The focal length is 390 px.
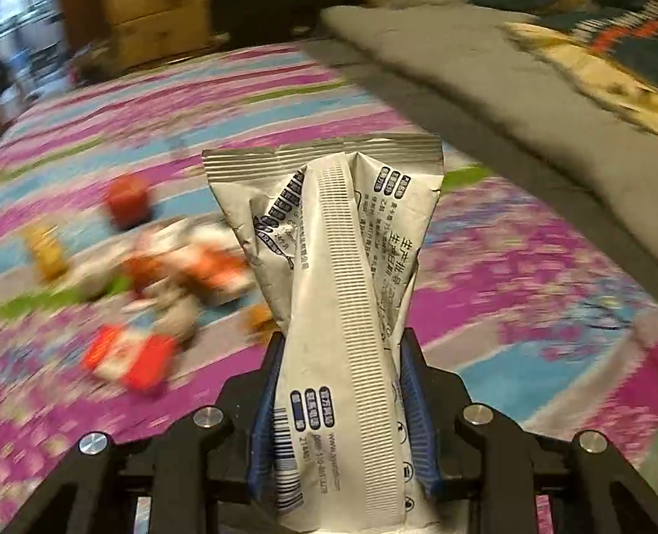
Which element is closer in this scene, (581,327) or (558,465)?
(558,465)

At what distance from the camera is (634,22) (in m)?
0.65

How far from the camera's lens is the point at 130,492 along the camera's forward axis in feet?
0.21

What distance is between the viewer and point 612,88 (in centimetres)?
62.0

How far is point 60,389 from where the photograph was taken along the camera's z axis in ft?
1.01

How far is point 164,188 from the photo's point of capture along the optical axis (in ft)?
1.87

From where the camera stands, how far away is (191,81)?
3.071 ft

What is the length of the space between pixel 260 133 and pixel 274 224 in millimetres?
635

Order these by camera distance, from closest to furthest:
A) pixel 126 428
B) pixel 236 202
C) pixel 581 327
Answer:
pixel 236 202, pixel 126 428, pixel 581 327

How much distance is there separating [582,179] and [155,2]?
1.66 m

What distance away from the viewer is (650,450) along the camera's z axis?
254 millimetres

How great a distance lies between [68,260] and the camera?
1.443ft

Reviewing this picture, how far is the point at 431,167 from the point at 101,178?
66.1 centimetres

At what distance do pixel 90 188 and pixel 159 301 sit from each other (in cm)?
37.1

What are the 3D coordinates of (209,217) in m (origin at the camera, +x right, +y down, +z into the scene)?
(-0.164, -0.067, 0.511)

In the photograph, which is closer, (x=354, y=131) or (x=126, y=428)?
(x=126, y=428)

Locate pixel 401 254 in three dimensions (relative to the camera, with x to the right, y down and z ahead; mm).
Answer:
(22, -4, 114)

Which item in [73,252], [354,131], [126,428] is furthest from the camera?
[354,131]

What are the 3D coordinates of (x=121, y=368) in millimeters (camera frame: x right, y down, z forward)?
(-193, 96, 316)

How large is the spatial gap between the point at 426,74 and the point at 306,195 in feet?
2.91

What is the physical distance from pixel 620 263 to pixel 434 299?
0.30 m

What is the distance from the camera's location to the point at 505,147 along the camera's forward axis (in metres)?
0.66

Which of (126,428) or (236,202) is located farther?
(126,428)
